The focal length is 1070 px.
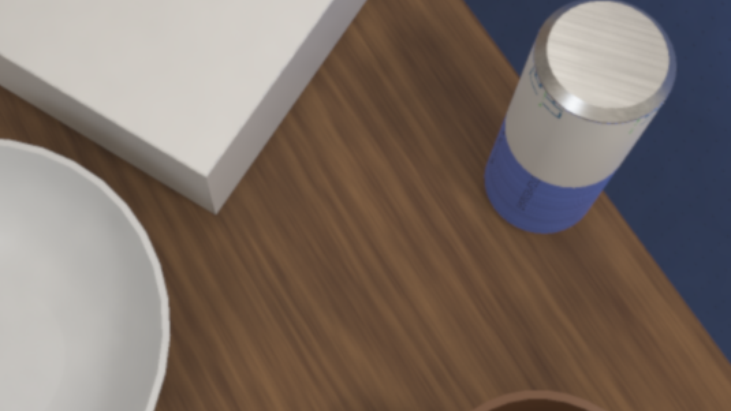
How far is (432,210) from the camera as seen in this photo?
51.9cm

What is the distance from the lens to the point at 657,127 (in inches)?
34.31

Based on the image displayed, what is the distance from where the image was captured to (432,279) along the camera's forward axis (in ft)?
1.66

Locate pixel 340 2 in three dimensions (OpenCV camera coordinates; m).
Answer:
(-0.012, -0.099, 0.515)

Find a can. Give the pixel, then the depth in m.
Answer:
(577,112), 0.395 m

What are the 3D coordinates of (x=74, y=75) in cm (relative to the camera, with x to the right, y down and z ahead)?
(-13.3, -5.9, 48.0)

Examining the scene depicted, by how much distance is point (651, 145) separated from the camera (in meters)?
0.90

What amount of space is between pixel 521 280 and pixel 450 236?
3.9 centimetres

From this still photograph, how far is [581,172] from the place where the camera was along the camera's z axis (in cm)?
44.1

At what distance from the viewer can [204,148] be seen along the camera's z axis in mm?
471

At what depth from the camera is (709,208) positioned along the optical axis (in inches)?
34.00

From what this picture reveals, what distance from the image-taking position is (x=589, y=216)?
1.712 ft
